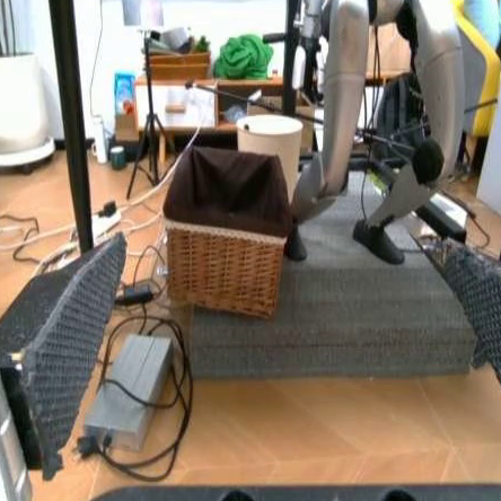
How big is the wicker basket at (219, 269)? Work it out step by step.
Physical size ~ 28.6 cm
Edges: (168, 262), (278, 278)
Size in pixels = sqrt((278 - 168)**2 + (278 - 262)**2) = 111 px
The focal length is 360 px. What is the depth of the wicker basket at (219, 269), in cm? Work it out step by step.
Distance from the camera = focal length * physical size / size in pixels = 360 * 28.6 / 111 = 92.8 cm
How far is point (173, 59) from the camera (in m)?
2.11
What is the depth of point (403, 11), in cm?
99.9
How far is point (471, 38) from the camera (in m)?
1.97
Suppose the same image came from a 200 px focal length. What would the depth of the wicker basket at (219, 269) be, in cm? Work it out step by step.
Distance from the camera = focal length * physical size / size in pixels = 200 * 28.6 / 111 = 51.5 cm
